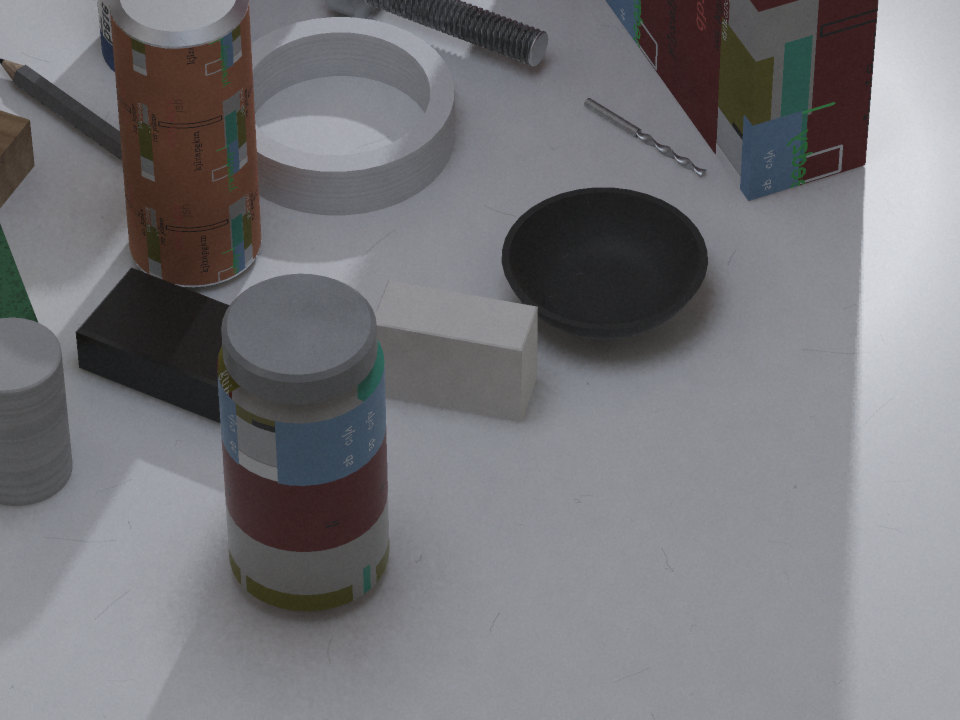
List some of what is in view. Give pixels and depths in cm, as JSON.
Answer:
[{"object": "can", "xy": [187, 137], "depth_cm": 169.4}]

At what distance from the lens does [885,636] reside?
162.3 cm

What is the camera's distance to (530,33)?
6.012 feet

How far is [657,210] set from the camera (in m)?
1.756

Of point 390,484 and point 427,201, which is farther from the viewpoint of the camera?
point 427,201

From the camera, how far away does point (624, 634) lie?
1.625m

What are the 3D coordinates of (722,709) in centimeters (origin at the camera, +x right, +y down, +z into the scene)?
(8.8, 12.7, 159.9)

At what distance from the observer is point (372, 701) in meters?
1.602

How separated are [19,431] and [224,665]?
4.68 inches

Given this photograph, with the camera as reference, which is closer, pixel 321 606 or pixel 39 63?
pixel 321 606

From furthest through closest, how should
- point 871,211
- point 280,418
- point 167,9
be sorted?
1. point 871,211
2. point 167,9
3. point 280,418

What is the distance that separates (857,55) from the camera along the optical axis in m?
1.759

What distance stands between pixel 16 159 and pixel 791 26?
0.320 metres

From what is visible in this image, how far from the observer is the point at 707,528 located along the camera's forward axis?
1.662m

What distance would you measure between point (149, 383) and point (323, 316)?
16.1 cm

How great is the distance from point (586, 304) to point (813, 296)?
0.091 metres

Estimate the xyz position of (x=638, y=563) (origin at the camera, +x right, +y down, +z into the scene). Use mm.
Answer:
(59, 76, 1650)

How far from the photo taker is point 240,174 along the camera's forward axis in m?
1.721
